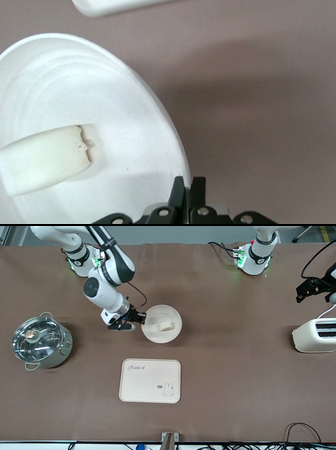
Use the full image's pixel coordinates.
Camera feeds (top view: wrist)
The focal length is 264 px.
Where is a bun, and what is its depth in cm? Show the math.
Location: (44, 160)
Edge pixels: (35, 134), (52, 185)
Span in pixels = √((52 - 35)² + (185 - 134)²) = 54 px
Actual span ≈ 3.7 cm
Distance from the camera = focal length · actual span / span in pixels = 264 · 3.7 / 54 = 18.1 cm
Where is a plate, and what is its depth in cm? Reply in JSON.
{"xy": [90, 100], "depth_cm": 18.1}
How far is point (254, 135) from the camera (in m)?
0.284
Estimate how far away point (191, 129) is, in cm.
31.0
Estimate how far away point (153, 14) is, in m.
0.298
